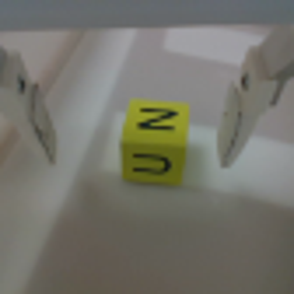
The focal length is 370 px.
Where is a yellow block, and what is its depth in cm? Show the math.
Location: (155, 138)
Edge pixels: (151, 178), (158, 102)
Apparent size = √((158 − 151)² + (178 − 102)²) = 76 px
Physical size ≈ 4.5 cm
Depth = focal length × physical size ÷ apparent size = 370 × 4.5 ÷ 76 = 21.9 cm
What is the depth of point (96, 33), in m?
0.311
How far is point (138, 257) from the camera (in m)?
0.191
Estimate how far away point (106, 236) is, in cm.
19.7
